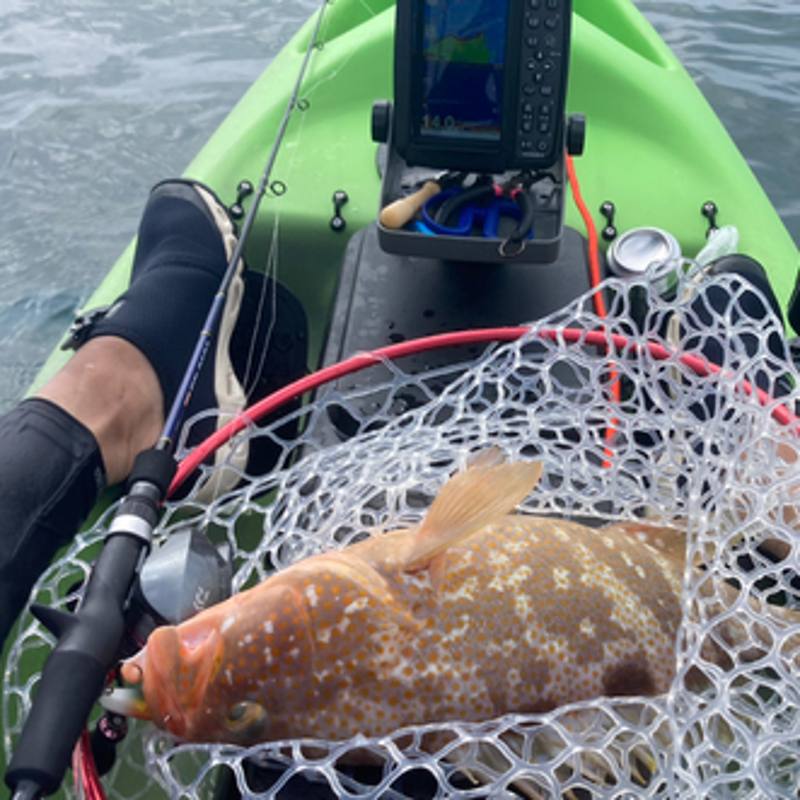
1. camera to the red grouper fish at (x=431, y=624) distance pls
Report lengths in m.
The depth is 0.434 meters.
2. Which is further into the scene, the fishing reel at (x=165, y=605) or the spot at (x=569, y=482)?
The spot at (x=569, y=482) lies farther out.
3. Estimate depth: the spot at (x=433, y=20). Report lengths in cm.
63.7 centimeters or so.
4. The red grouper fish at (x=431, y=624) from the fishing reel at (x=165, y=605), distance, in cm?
Roughly 13.2 centimeters.
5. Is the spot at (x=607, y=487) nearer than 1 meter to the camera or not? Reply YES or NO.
YES
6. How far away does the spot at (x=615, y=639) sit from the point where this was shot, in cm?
It's roughly 44.8 centimeters from the lens.
